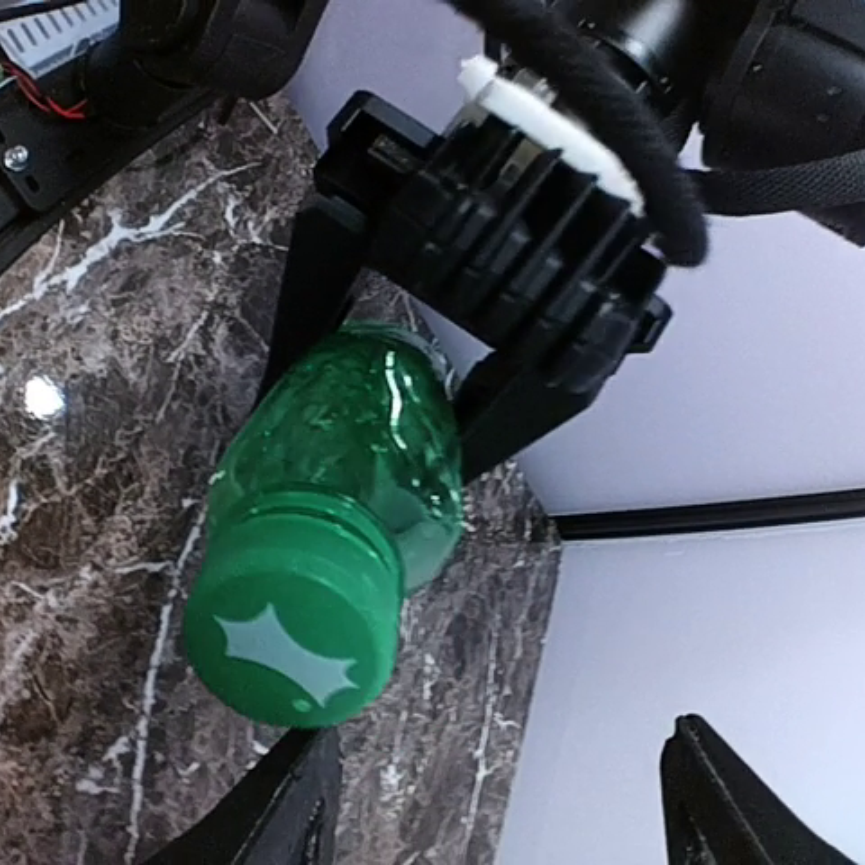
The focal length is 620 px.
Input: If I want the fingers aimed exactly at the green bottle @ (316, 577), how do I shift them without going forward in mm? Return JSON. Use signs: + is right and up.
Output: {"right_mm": -22, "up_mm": 42}
